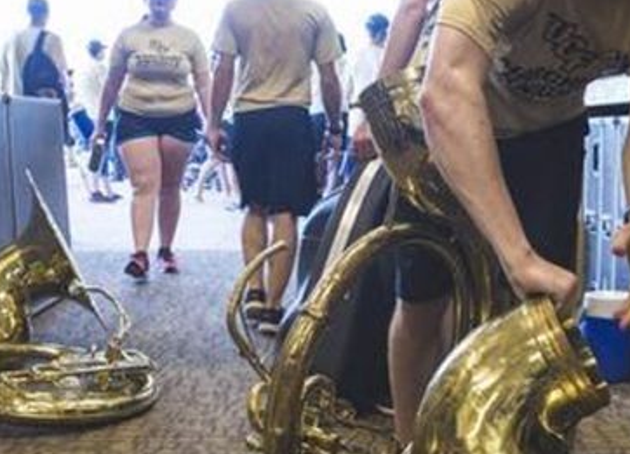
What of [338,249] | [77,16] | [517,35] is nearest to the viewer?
[517,35]

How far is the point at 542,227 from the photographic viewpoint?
4.79 feet

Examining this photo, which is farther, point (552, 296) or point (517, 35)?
point (517, 35)

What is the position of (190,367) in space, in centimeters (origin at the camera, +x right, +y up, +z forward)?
(-34, -39, 264)

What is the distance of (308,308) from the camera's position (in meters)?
1.22

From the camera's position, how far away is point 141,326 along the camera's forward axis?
3157 millimetres

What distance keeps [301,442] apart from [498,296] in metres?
0.38

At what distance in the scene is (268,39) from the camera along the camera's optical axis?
3014mm

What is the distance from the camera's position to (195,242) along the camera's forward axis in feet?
18.0

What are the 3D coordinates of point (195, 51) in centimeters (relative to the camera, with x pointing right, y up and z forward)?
(-48, 72, 383)

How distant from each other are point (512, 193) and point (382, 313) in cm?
80

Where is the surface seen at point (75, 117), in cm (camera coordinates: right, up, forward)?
(-237, 110, 953)

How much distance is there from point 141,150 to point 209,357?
125 centimetres

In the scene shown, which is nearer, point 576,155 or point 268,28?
point 576,155

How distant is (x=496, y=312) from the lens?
1.17 metres

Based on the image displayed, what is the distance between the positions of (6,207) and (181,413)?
4.07ft

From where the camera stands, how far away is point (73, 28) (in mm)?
9939

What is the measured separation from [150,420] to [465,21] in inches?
57.9

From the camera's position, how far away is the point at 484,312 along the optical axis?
119 cm

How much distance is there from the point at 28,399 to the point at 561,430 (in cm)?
154

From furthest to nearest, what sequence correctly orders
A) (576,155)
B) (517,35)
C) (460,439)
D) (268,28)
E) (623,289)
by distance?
(268,28), (623,289), (576,155), (517,35), (460,439)

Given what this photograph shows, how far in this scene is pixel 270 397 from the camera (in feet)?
4.16

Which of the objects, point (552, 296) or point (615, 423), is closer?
point (552, 296)
